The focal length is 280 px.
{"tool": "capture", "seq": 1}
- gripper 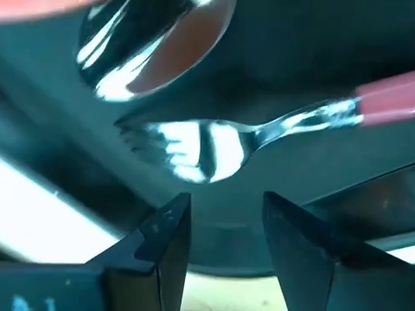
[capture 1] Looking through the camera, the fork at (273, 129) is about 115 millimeters away.
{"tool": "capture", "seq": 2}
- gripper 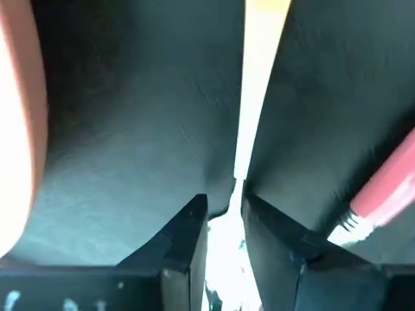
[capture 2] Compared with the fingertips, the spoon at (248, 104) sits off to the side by 4 millimeters to the right.
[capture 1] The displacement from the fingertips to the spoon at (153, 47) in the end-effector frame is 30 millimeters to the left, 59 millimeters up and 18 millimeters forward.
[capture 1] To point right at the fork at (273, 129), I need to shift 18 millimeters to the right and 27 millimeters up.
